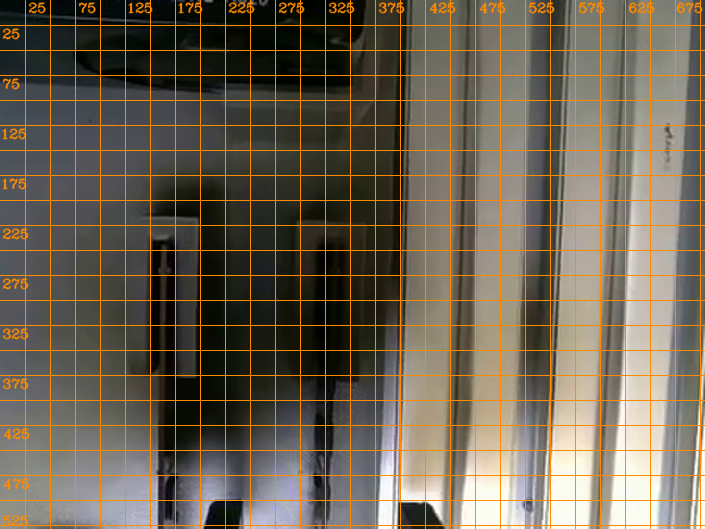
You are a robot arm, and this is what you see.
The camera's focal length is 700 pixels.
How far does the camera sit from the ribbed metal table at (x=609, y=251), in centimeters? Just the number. 19.0
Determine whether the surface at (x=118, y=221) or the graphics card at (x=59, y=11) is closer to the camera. graphics card at (x=59, y=11)
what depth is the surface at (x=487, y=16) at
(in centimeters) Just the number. 18.6
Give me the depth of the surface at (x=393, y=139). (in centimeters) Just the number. 18.0
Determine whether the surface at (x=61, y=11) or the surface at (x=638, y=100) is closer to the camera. surface at (x=61, y=11)
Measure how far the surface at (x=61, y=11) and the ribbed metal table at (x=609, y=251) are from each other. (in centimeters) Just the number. 14.5
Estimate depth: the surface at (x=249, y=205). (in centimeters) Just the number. 17.3
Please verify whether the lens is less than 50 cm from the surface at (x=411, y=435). Yep
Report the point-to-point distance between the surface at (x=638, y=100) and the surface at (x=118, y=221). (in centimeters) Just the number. 13.5
